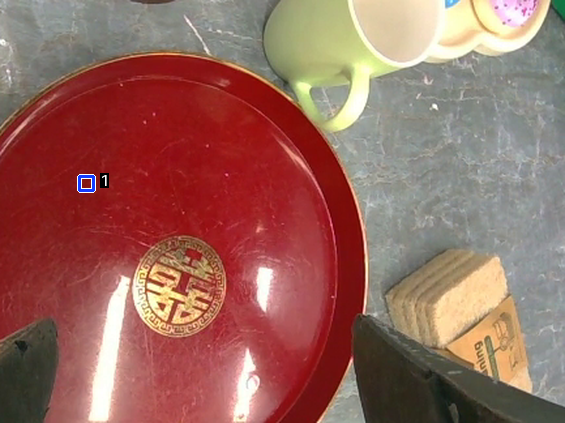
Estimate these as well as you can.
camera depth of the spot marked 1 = 32.0 centimeters
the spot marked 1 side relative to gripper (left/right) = left
